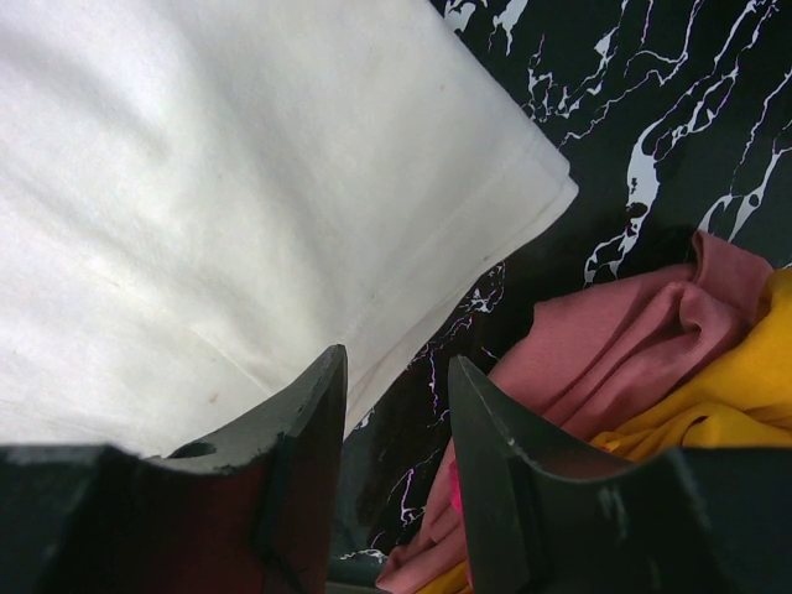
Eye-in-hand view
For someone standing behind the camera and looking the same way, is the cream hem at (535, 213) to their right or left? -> right
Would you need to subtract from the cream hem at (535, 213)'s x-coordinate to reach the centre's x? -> yes
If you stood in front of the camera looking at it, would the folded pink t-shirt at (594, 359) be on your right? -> no
